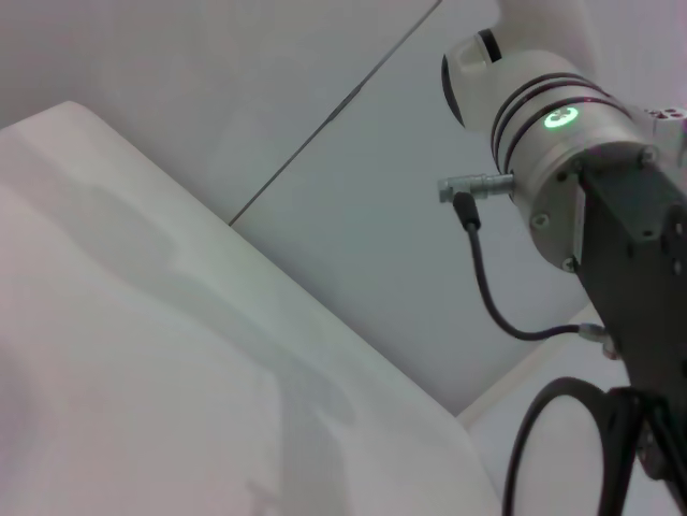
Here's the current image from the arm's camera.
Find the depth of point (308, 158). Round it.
The depth of point (308, 158) is 66 centimeters.
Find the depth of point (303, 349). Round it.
Point (303, 349) is at a depth of 60 centimeters.
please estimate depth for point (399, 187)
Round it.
The distance between the lens and point (399, 187) is 68 centimeters.
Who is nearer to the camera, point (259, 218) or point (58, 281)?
Of point (259, 218) and point (58, 281), the lower depth value goes to point (58, 281).
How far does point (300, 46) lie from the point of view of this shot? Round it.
From the viewpoint of this photo, point (300, 46) is 62 centimeters away.
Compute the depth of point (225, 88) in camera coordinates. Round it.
From the lens, point (225, 88) is about 63 centimeters away.
